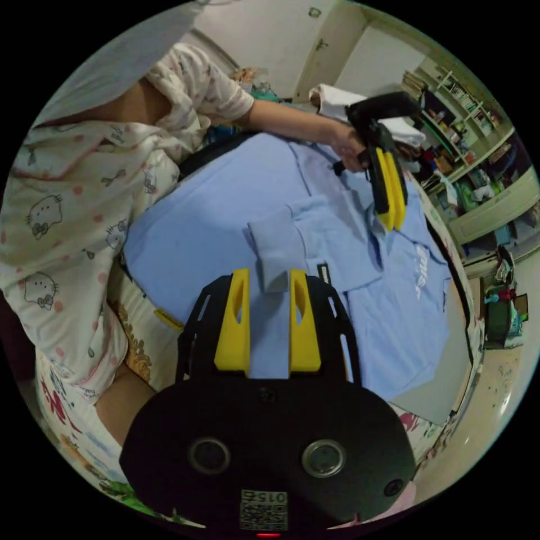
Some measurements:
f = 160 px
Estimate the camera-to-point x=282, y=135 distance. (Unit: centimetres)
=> 42.2 cm
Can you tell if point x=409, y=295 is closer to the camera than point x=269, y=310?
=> no
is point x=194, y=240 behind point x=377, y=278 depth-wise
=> no
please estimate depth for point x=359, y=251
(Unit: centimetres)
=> 36.8 cm
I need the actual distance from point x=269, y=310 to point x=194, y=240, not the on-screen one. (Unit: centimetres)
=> 19.8 cm
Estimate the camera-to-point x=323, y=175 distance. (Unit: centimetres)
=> 41.9 cm
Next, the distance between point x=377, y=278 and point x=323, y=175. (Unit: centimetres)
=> 33.9 cm
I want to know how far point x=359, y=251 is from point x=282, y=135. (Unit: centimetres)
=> 45.6 cm
